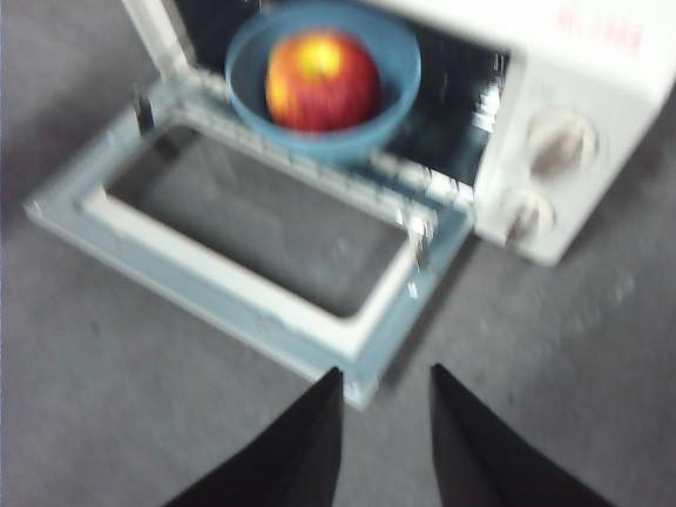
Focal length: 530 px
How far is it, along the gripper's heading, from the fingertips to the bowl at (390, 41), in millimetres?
238 millimetres.
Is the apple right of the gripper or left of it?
Left.
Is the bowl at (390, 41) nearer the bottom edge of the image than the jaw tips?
No.
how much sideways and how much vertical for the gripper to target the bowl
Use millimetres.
3 millimetres right / 77 millimetres up.
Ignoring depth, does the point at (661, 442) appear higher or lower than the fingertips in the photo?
Lower.
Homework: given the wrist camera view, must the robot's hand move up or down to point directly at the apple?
Up.
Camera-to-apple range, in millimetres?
328 millimetres.
